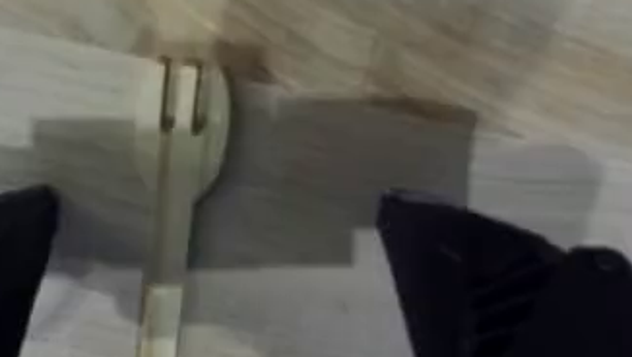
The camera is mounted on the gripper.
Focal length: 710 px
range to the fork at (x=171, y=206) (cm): 19.7
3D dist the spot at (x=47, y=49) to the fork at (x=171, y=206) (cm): 5.5
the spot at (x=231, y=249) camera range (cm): 21.2
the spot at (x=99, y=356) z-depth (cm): 22.4
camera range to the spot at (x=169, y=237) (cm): 20.2
